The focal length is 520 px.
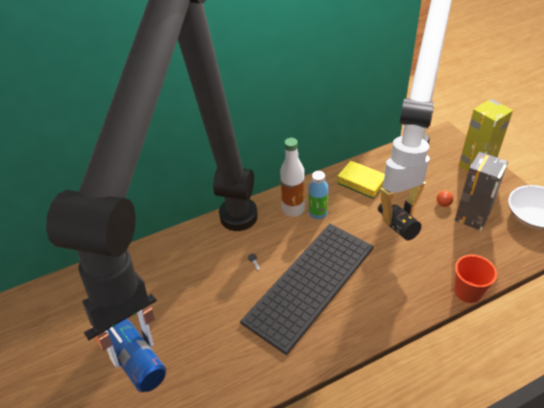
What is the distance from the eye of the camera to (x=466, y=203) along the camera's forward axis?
4.233ft

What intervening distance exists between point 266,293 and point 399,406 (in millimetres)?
1031

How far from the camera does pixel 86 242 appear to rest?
0.647 metres

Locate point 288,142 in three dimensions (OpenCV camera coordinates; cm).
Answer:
(3.9, -14.6, 124.4)

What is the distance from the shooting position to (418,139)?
1.094 meters

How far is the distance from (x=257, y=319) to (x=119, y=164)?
0.590m

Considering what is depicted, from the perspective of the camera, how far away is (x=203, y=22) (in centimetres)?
88.6

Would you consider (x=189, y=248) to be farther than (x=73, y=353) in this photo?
Yes

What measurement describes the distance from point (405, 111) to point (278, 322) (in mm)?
522

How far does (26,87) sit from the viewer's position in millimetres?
1198

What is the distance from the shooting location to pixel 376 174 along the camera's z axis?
143.9 cm

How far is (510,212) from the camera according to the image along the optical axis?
1360mm

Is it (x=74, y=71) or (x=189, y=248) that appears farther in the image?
(x=189, y=248)

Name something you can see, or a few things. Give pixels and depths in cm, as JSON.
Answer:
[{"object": "keyboard", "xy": [306, 288], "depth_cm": 121.0}, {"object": "bottle", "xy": [403, 223], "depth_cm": 118.8}, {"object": "box", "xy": [481, 190], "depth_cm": 124.1}]

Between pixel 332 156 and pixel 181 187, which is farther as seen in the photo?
pixel 332 156

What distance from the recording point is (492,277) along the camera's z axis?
3.747ft

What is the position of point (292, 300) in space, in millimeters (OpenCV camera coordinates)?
(46, 220, 1191)

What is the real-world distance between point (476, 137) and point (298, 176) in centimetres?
49.6
